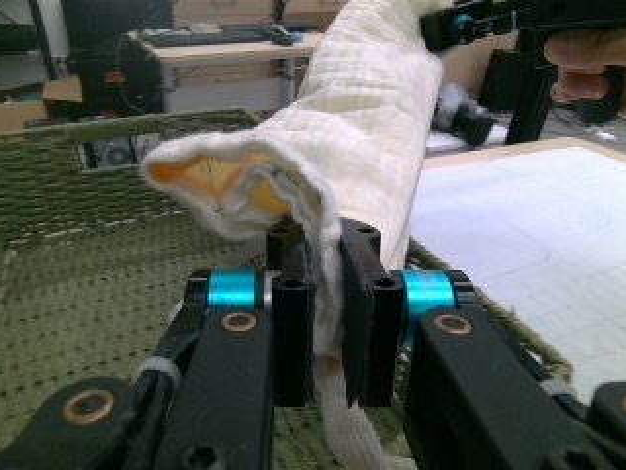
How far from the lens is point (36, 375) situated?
0.28 meters

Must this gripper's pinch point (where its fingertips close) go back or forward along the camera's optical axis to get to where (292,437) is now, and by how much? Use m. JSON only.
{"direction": "forward", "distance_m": 0.142}

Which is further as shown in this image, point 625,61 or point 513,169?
point 513,169

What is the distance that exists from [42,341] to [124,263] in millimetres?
103

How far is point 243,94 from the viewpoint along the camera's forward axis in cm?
200.3

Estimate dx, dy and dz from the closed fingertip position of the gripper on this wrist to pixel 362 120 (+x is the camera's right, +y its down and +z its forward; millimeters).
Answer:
(25, -66, 108)

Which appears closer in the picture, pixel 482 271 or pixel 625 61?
pixel 625 61

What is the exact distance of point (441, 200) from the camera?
1.824 ft

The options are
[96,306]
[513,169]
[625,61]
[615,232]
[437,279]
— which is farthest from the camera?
[513,169]

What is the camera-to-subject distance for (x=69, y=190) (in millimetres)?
400

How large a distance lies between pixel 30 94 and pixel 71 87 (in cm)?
22.2

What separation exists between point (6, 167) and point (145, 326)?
20.2 centimetres

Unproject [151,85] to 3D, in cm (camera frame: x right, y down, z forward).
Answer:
(-98.5, -91.2, 250.8)

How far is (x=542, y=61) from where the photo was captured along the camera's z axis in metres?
0.29

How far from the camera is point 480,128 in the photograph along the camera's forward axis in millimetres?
2536

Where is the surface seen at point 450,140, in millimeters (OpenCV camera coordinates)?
(819, -569, 2616)

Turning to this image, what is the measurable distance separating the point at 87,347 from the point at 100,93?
2.64m

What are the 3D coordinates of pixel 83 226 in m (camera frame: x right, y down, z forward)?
(-0.239, -0.009, 0.423)

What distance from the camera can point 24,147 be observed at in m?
0.36

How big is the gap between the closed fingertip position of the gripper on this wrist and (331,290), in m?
0.01

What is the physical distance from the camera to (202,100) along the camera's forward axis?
189.9cm

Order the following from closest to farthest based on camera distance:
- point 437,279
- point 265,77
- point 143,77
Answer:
point 437,279
point 265,77
point 143,77

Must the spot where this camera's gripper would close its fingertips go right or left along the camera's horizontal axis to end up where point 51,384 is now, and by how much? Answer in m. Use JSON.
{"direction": "left", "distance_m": 0.177}

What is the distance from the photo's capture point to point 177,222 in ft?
1.48

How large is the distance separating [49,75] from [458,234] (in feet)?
9.21

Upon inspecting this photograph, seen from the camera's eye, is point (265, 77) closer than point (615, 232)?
No

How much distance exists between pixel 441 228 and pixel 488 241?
0.05 metres
